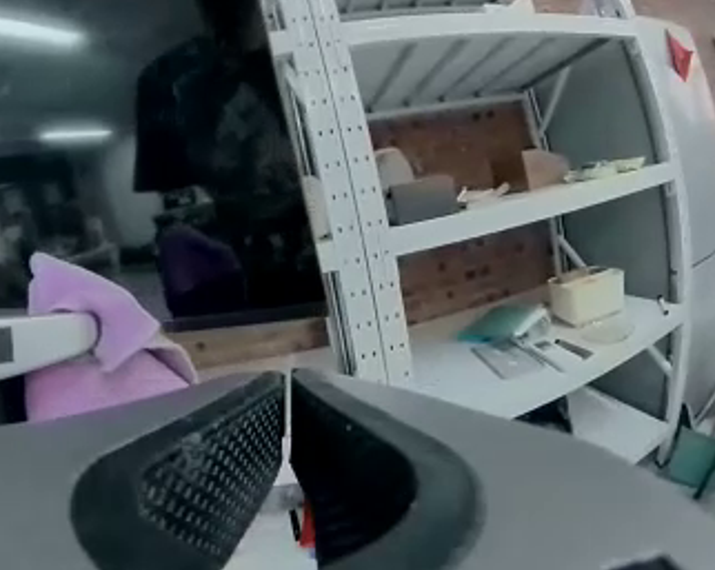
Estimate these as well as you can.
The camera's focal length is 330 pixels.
- Please give distance of pixel (218, 171) from the cloth located at (109, 378).
- As the crow flies, pixel (218, 171) to the cloth located at (109, 378) is 18.0cm.
- How far are pixel (451, 233) and pixel (427, 185) from each other?
- In the real scene, pixel (451, 233) and pixel (427, 185) are separated by 11.6cm, point to point.
- What's the distance to pixel (442, 100) from the camera position?
- Pixel (442, 100) sits 131.1cm from the camera.
- Quick one: the cloth located at (109, 378) nearer the lens than pixel (427, 185)? Answer yes or no.
- yes
